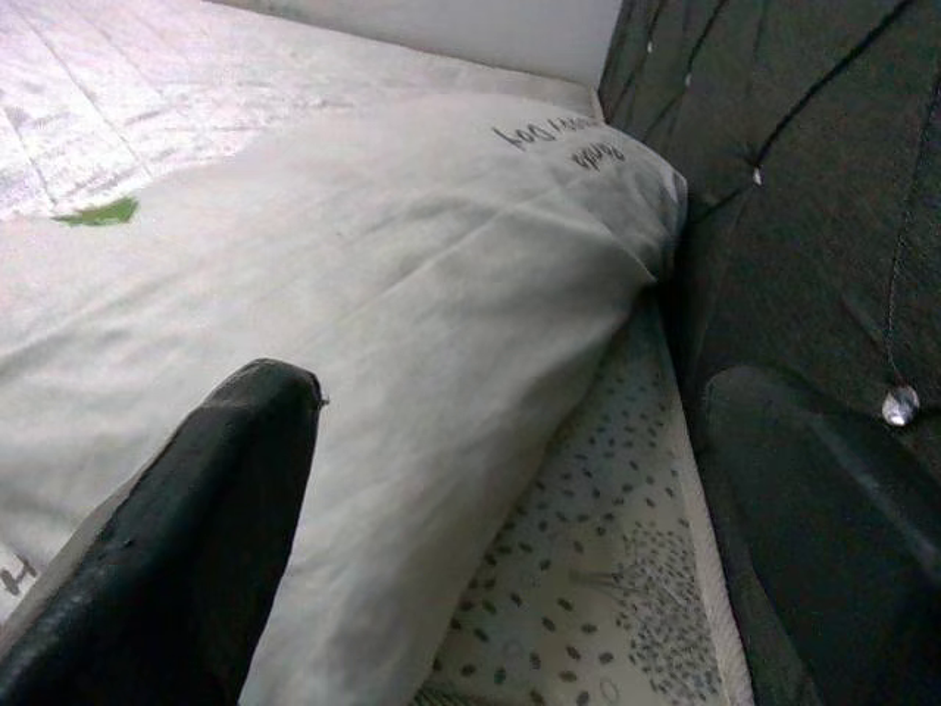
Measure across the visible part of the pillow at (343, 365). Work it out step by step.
Physical size: about 25.1 cm
Edges: (108, 225), (529, 476)
Size in pixels = sqrt((529 - 108)^2 + (476 - 225)^2) = 490 px
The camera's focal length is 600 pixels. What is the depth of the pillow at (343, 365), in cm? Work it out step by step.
Depth = focal length * physical size / size in pixels = 600 * 25.1 / 490 = 30.7 cm
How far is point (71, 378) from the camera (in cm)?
24.9
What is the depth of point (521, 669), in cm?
29.4
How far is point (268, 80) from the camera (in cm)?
96.9
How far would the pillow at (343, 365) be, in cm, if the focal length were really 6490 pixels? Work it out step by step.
Depth = focal length * physical size / size in pixels = 6490 * 25.1 / 490 = 332.4 cm
